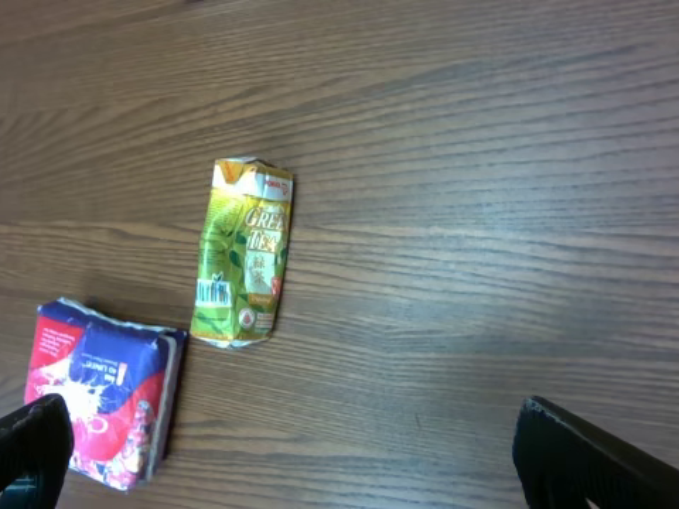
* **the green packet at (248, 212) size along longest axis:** 134 mm
